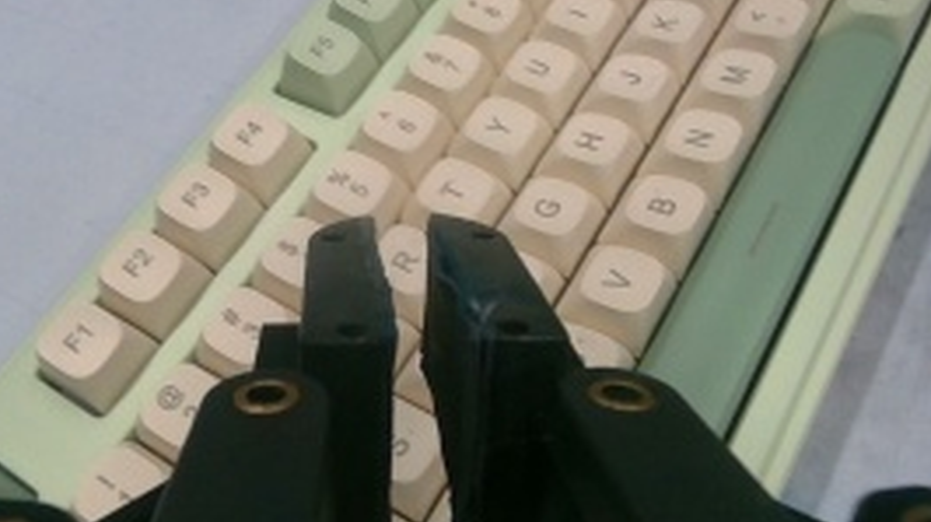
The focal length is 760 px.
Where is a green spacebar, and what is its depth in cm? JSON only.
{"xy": [719, 327], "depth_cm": 13.4}
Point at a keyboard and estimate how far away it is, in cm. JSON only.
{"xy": [642, 85], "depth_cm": 16.1}
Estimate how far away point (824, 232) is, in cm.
14.7
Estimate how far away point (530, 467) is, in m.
0.078
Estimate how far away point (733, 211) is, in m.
0.145
